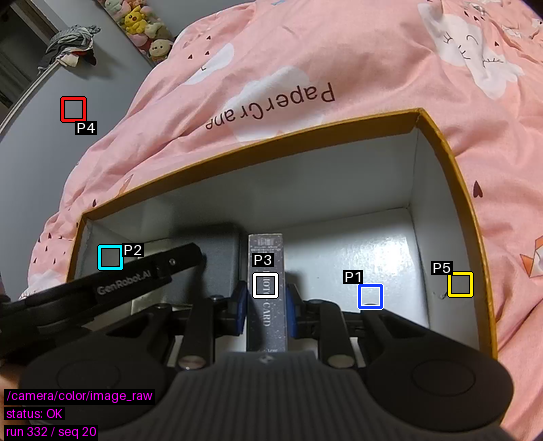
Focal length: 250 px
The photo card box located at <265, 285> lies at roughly 0.14 m from the camera.
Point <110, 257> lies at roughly 0.24 m from the camera.
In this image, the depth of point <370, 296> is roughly 0.19 m.
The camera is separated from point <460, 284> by 0.10 m.
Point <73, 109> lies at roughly 1.02 m from the camera.
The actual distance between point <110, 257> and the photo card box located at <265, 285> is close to 0.20 m.
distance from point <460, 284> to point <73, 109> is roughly 1.68 m
